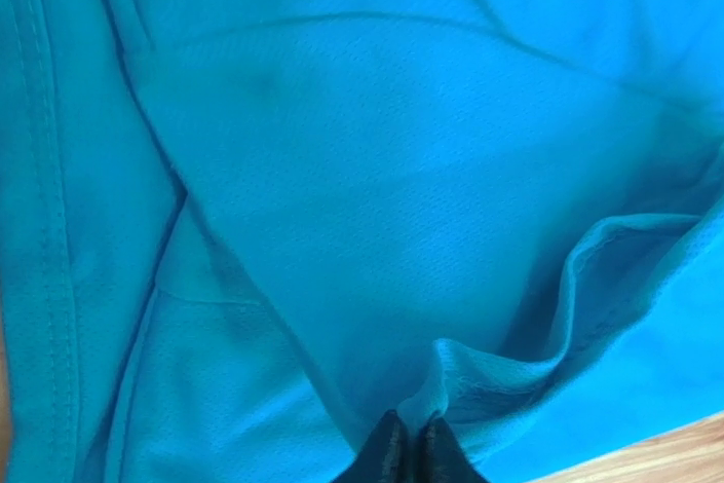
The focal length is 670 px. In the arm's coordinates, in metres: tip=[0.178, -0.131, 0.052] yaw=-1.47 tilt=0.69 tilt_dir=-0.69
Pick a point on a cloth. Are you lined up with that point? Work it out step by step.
Cloth: pixel (541, 201)
Where the gripper would land, going straight down: (329, 347)
Error right in the picture ≈ 0.076 m
Error up in the picture ≈ 0.033 m
Picture right, in the arm's axes = (cos(yaw), sin(yaw)) = (cos(-1.47), sin(-1.47)) = (0.101, -0.995)
Picture up, in the arm's axes = (-sin(yaw), cos(yaw)) = (0.995, 0.101)
Move = error right × picture right + error up × picture up = 0.076 × (0.101, -0.995) + 0.033 × (0.995, 0.101) = (0.041, -0.072) m
Target = tip + move = (0.178, -0.131) + (0.041, -0.072) = (0.219, -0.203) m
Length of the move = √(0.041² + (-0.072)²) = 0.083 m
Lined up (within 0.02 m)? 0.083 ≥ 0.02, so no
